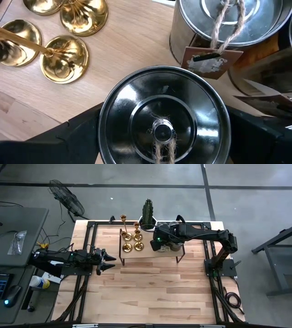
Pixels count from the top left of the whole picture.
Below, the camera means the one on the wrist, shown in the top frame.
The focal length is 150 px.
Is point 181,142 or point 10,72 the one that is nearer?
point 181,142

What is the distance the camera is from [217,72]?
12.8 centimetres

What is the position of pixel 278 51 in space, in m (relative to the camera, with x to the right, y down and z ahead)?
(0.089, -0.021, 0.101)

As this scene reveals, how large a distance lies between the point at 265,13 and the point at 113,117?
120mm

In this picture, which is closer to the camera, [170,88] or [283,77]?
[170,88]

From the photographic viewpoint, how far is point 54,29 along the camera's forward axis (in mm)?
205

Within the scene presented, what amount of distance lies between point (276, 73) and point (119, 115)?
0.401 feet

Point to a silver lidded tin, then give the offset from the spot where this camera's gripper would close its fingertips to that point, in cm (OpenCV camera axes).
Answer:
[160,109], offset (-0.4, -0.3, -2.5)

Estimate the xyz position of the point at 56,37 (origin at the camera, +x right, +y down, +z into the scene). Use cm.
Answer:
(-12.6, -6.0, 19.9)

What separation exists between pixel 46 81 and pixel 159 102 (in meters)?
0.185

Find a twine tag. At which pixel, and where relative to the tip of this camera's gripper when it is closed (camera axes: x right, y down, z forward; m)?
(211, 63), offset (0.037, -0.033, 0.005)

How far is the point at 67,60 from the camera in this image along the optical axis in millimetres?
192

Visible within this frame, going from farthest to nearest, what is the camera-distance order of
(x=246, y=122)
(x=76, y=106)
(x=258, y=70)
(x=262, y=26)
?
1. (x=76, y=106)
2. (x=258, y=70)
3. (x=262, y=26)
4. (x=246, y=122)

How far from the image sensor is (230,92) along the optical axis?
0.579 ft

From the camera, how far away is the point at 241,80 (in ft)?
0.530

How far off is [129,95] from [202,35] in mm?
63

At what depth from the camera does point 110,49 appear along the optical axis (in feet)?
0.646

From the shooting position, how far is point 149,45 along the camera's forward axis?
0.635ft

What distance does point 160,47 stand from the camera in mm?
192
